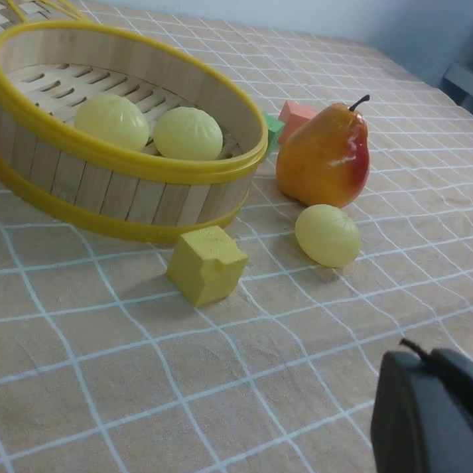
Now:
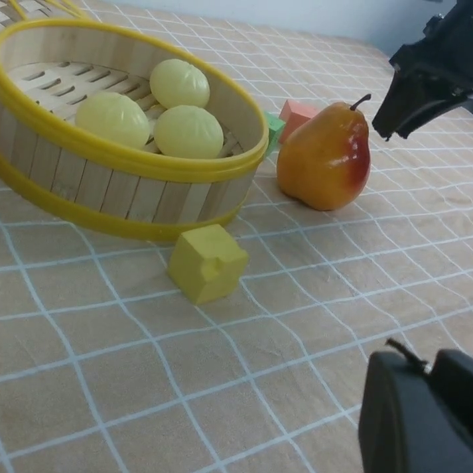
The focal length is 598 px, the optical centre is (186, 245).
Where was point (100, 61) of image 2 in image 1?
[99, 63]
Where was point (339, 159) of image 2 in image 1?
[338, 160]
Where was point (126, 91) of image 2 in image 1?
[125, 93]
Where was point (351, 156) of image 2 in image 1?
[351, 157]
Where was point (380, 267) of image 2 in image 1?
[380, 268]
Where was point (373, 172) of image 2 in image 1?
[372, 173]
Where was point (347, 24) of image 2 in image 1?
[347, 25]
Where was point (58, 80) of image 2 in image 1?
[58, 82]
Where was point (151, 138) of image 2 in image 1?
[150, 140]
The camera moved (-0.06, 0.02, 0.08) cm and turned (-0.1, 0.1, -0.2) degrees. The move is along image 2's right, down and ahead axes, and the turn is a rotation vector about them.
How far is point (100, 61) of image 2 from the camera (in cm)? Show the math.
Match in image 1: (99, 63)
Lens distortion: small
With the camera's turn undone = (99, 63) rotated by (0.1, -0.1, 0.2) degrees = (99, 62)
Disparity in x = 99 - 100 = -1 px, too small to triangulate
Depth: about 55.6 cm
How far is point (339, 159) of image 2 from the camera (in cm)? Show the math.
Match in image 1: (338, 160)
Lens distortion: small
With the camera's turn undone = (338, 160) rotated by (0.1, -0.1, 0.2) degrees = (337, 160)
Disparity in x = 337 - 339 = -2 px, too small to triangulate
Depth: about 50.2 cm
